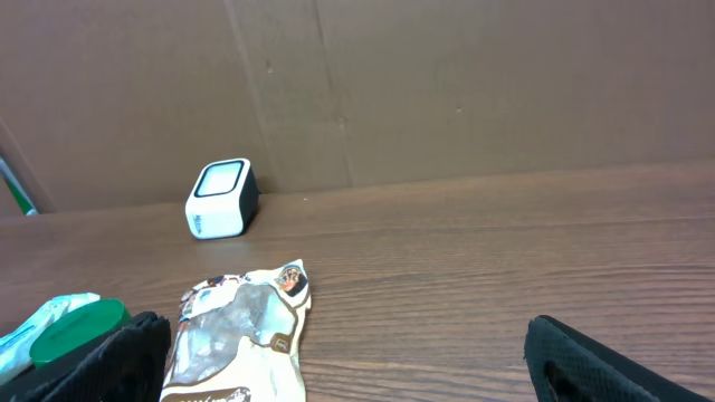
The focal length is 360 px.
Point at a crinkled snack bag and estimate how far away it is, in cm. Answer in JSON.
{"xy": [244, 310], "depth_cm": 35.3}
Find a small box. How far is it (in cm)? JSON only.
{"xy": [221, 202], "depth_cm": 54.6}
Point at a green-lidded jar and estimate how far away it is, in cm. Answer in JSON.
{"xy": [103, 316], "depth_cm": 29.3}
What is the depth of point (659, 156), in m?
0.539
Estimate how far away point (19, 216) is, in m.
0.945
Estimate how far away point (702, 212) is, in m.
0.408
